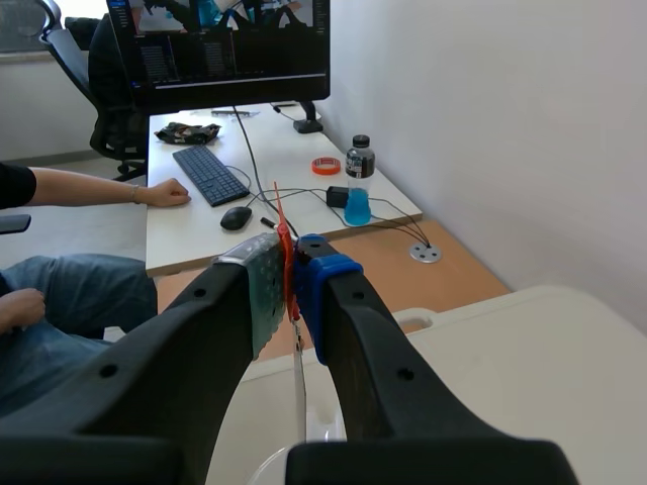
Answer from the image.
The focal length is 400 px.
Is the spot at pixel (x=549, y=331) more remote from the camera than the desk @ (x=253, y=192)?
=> No.
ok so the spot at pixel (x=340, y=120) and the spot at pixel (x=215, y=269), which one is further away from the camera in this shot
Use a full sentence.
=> When the spot at pixel (x=340, y=120) and the spot at pixel (x=215, y=269) are compared by camera distance, the farther is the spot at pixel (x=340, y=120).
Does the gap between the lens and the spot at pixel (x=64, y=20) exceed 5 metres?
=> No.
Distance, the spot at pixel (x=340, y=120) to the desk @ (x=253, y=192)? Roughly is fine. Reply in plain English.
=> Straight-line distance, the spot at pixel (x=340, y=120) to the desk @ (x=253, y=192): 0.58 metres.
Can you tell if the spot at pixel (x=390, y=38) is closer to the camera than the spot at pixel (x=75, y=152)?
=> Yes.
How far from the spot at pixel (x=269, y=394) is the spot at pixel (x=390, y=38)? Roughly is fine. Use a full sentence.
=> The spot at pixel (x=269, y=394) lies at a distance from the spot at pixel (x=390, y=38) of about 1.00 metres.
